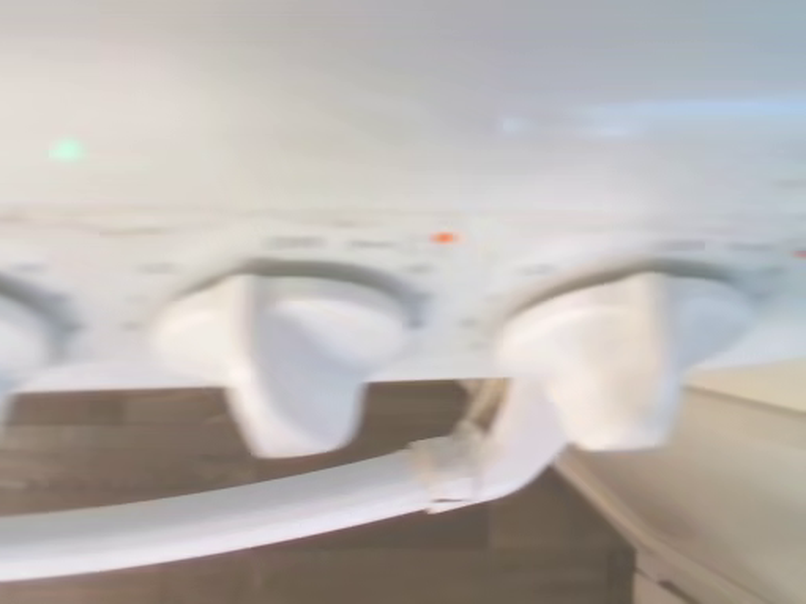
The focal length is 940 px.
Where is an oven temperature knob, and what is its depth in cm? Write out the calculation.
Location: (292, 344)
Endpoints: (164, 361), (374, 370)
Span in pixels = sqrt((374 - 164)**2 + (370 - 361)**2) = 210 px
Actual span ~ 4.1 cm
Distance = focal length * actual span / span in pixels = 940 * 4.1 / 210 = 18.4 cm
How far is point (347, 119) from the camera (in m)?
0.138
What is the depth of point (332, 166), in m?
0.144
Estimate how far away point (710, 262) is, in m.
0.180
